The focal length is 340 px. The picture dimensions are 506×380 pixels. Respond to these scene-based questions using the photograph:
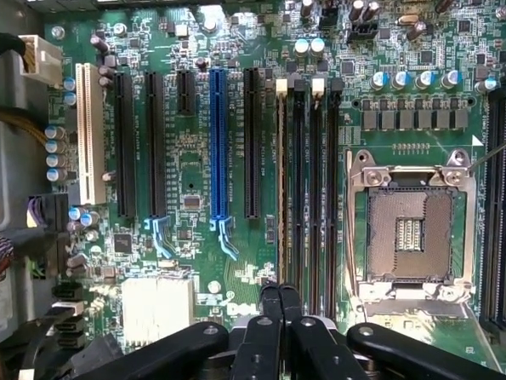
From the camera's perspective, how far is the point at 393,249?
0.671 ft

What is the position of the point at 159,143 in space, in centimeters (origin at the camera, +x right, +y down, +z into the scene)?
(-5.9, -2.9, 21.2)

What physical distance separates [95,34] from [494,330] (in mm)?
305

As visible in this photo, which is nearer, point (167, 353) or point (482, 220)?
point (167, 353)

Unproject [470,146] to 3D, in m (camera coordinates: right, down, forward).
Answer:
(0.130, -0.026, 0.200)

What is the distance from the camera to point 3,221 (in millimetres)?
193

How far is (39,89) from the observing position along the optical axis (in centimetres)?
21.7

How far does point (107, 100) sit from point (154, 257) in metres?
0.106

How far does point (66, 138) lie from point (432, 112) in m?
0.230

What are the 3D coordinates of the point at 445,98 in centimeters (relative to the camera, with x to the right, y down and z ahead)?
(11.5, -5.5, 20.0)

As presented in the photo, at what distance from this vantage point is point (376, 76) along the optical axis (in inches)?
7.71

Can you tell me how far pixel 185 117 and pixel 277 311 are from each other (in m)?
0.139

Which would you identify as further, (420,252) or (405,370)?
(420,252)

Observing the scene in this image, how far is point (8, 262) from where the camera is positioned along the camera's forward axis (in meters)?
0.151

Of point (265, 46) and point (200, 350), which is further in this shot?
point (265, 46)

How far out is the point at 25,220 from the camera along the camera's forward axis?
0.676ft

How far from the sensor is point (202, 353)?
0.094 m

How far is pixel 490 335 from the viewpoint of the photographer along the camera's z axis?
0.202m

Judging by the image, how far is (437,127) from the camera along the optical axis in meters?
0.196

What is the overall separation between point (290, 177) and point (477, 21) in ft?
0.465

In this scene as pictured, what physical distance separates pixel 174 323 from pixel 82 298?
68 millimetres
